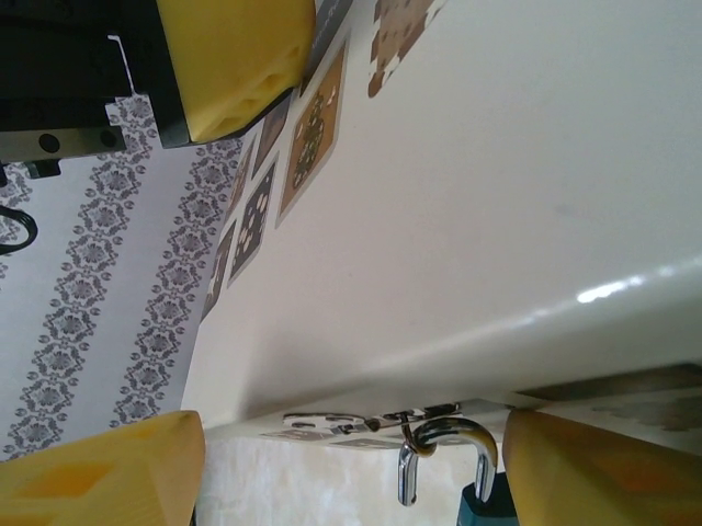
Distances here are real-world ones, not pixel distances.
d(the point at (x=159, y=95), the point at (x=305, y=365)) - 118 millimetres
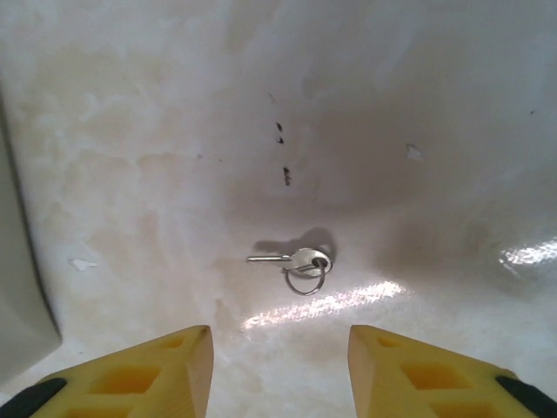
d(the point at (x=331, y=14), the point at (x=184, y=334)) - 95 millimetres
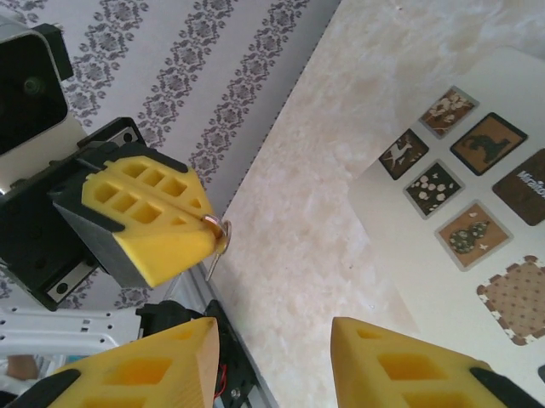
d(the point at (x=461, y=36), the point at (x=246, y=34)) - 441 millimetres
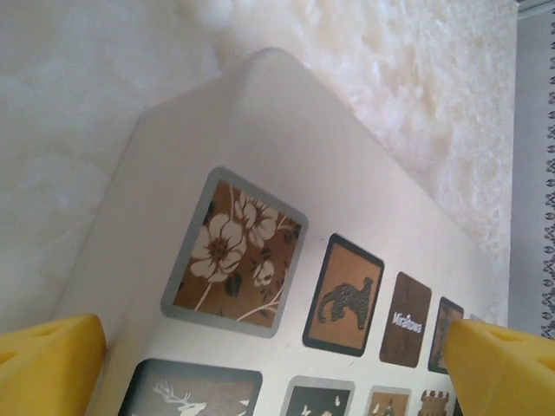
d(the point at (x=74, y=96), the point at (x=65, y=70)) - 10 millimetres
